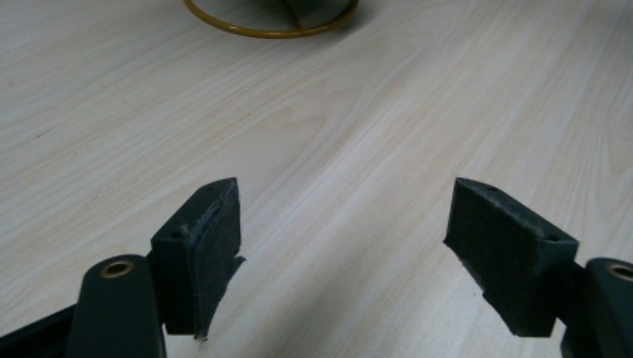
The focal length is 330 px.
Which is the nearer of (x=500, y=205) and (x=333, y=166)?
(x=500, y=205)

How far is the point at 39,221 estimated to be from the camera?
0.528ft

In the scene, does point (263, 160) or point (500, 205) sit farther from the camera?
point (263, 160)

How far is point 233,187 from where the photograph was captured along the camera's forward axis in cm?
9.4

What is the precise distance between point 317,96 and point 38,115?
0.175 meters

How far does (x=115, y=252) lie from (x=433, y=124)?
20.2 centimetres

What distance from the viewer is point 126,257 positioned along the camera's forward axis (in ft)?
0.228

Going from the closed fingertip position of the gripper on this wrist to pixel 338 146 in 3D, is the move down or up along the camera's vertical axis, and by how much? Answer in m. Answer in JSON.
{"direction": "up", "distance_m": 0.028}

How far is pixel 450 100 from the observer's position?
9.27 inches

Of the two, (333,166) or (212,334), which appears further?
(333,166)

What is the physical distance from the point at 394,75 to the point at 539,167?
0.384ft

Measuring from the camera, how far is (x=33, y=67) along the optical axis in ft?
0.718

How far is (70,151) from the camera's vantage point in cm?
18.5

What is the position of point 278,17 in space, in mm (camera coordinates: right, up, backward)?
(-33, 139, -276)

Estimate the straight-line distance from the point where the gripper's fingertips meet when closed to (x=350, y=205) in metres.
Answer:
0.068

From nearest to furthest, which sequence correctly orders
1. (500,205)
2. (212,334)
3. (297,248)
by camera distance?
1. (500,205)
2. (212,334)
3. (297,248)

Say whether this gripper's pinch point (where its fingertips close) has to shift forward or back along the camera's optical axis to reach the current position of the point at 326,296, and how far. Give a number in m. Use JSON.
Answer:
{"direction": "forward", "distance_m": 0.039}

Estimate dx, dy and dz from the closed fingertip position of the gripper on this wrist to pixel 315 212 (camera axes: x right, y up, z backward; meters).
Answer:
(-0.010, -0.011, -0.063)

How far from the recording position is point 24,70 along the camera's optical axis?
21.7cm

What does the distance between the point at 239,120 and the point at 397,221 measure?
0.382 ft

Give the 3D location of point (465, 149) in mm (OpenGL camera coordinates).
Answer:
(96, 19, -210)

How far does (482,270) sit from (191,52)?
239 millimetres

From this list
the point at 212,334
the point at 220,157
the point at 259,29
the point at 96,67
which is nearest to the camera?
the point at 212,334

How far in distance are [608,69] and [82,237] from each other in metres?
0.399

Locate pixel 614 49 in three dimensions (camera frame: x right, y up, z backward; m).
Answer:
(0.268, 0.117, -0.290)

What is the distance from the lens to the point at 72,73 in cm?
21.9

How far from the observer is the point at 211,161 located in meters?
0.189
